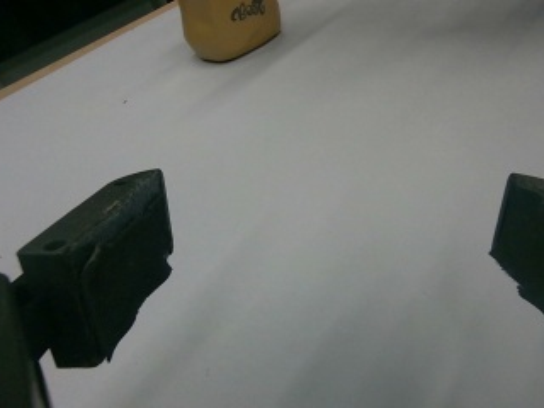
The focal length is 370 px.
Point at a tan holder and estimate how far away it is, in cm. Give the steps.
Location: (228, 28)
Edge pixels: (184, 31), (279, 31)
Span in the image = 279 - 184 = 95 px
Physical span ≈ 7.9 cm
Distance from the camera = focal length · physical span / span in the image = 370 · 7.9 / 95 = 30.8 cm
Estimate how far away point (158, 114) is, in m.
0.268
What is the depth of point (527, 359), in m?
0.114
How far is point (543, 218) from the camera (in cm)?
7.7
